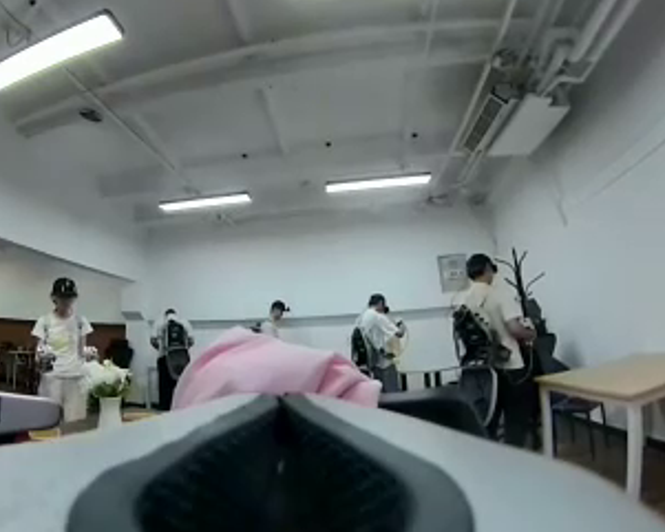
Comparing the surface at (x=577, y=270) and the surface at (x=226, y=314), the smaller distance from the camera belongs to the surface at (x=577, y=270).
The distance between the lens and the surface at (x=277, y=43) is 2.39 m.
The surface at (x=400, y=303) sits 5.08 m from the camera.
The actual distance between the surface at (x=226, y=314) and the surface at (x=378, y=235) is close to 2.74 m.
